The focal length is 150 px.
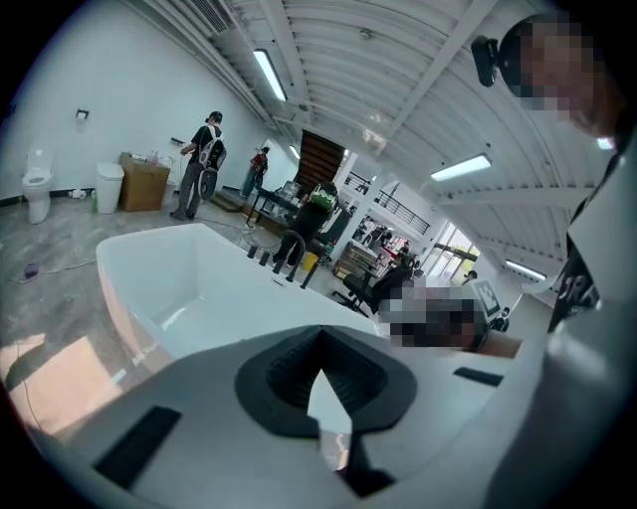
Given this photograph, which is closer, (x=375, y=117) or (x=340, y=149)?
(x=375, y=117)

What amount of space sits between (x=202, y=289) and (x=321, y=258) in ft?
7.307

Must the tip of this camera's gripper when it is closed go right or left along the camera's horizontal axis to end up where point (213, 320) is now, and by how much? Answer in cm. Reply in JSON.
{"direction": "left", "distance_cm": 64.8}

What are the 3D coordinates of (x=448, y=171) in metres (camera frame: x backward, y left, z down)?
(-1.458, -1.665, -1.046)

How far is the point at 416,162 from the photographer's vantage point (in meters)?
2.166

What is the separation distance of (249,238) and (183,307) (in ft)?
5.705

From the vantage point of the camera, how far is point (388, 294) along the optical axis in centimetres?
142.3

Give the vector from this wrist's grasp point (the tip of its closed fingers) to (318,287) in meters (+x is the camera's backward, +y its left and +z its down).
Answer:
(-1.955, 0.018, 0.448)

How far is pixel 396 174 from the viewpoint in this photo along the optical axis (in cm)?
260.6

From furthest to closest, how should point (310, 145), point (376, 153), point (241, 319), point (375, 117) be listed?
point (310, 145) → point (376, 153) → point (375, 117) → point (241, 319)

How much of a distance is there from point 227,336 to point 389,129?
9.479ft

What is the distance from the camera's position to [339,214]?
337.0 cm

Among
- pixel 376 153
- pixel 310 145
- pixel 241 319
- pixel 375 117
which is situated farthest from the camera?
pixel 310 145

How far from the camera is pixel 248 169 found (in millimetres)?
3675

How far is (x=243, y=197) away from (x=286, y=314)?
3.600 meters

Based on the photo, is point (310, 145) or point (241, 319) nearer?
point (241, 319)

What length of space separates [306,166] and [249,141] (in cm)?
164.7

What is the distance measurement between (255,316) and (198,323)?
33.7 cm

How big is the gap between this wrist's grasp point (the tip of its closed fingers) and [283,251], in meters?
1.811

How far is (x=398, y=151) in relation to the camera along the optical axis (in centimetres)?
220.9

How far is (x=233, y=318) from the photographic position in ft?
2.687

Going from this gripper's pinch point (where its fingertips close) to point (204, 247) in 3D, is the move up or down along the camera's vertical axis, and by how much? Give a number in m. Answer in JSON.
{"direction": "up", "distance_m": 0.084}

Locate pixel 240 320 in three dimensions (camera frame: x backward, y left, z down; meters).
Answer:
(-0.821, 0.490, 0.425)

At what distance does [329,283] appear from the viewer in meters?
2.371

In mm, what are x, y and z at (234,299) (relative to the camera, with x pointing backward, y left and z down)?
(-821, 517, 291)

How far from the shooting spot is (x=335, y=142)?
2.738 m

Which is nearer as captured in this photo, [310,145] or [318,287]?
[318,287]
